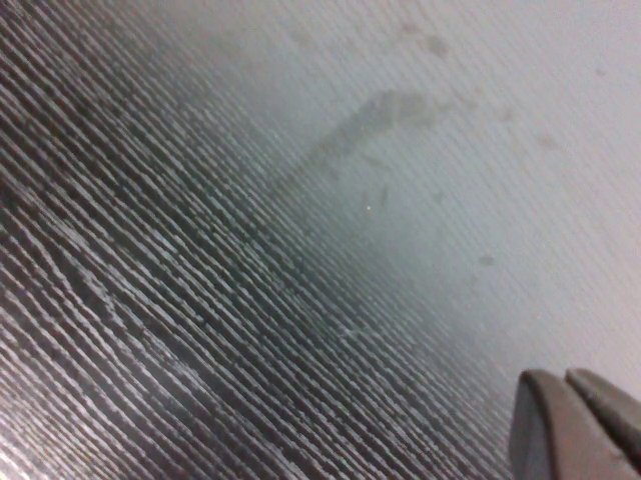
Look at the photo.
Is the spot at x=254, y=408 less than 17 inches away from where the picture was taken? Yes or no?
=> yes
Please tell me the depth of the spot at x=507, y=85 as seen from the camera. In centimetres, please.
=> Somewhere near 30.8 centimetres.
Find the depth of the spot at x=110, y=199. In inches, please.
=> Maybe 9.7 inches.
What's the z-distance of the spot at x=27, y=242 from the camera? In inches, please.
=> About 9.3 inches from the camera.
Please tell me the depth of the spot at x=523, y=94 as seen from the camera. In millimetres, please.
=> Close to 311 millimetres.
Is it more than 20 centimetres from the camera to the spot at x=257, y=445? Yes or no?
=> yes
